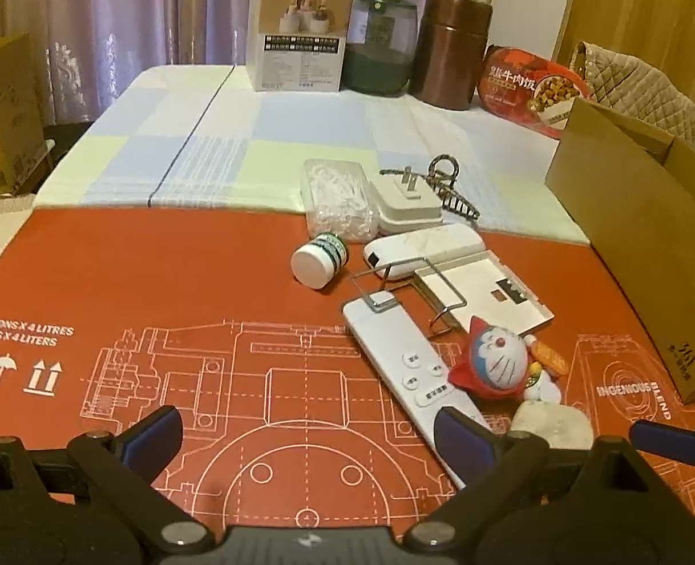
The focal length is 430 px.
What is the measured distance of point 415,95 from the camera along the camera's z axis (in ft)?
2.139

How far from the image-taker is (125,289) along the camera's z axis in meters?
0.278

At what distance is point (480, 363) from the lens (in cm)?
23.5

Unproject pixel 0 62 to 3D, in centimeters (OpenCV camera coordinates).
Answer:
(-80.3, -55.1, 66.3)

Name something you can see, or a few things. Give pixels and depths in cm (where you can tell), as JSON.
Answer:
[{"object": "flat white box", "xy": [486, 293], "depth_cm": 33.1}, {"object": "small pill bottle", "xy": [320, 262], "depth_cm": 28.9}, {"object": "white remote control", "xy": [400, 362], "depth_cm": 24.8}, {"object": "red mat", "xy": [104, 287], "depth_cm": 27.5}, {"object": "wire clip", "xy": [412, 287]}, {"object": "cardboard box", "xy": [663, 265], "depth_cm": 31.1}]

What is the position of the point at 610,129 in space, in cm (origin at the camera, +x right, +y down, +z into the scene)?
(28.0, -16.4, 37.0)

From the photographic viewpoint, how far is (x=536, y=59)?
1.971ft

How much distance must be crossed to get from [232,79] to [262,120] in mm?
173

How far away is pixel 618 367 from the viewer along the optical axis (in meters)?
0.296

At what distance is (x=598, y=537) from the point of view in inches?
2.01

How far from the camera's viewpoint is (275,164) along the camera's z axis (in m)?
0.427

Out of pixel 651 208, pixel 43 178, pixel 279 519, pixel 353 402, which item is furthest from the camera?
pixel 43 178

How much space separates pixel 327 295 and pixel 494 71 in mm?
561

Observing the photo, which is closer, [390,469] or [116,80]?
[390,469]

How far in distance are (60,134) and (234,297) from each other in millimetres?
1535

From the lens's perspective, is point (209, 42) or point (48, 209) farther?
point (209, 42)

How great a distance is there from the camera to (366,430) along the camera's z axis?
9.10 inches

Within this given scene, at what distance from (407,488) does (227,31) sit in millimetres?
1501
